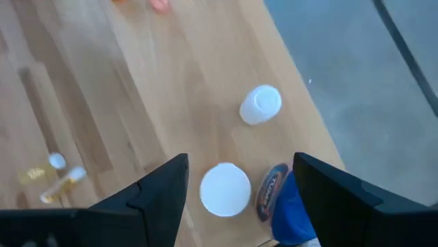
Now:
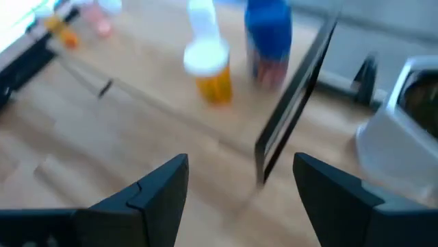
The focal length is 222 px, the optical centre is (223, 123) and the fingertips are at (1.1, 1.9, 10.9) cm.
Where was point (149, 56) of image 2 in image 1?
[186, 75]
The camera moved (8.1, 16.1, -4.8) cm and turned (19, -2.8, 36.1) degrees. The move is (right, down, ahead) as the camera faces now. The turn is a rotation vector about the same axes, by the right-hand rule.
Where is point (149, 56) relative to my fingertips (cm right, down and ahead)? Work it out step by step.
In image 1: (186, 75)
Lens distortion: small
With the camera's turn undone = (186, 75) rotated by (-19, 2.8, -36.1) degrees = (198, 172)
Parallax in y = 172 - 56 = 116 px
Pixels from centre = 172 - 123 = 49 px
Depth = (focal length * move down - pixels from centre * move ahead) / parallax = (222 * 16.1 - 49 * (-4.8)) / 116 = (3574.2 - (-235.2)) / 116 = 3809.4 / 116 = 32.8 cm
Right of the camera = (x - centre x) * depth / focal length = (149 - 223) * 32.8 / 222 = -10.9 cm
Down from the camera = (y - centre y) * depth / focal length = (56 - 123) * 32.8 / 222 = -9.9 cm
From the fingertips = (right, down, depth) - fingertips = (-10.9, -9.9, 32.8) - (1.1, 1.9, 10.9) = (-12.0, -11.8, 21.9) cm
If I closed now, would that point be between the fingertips? no
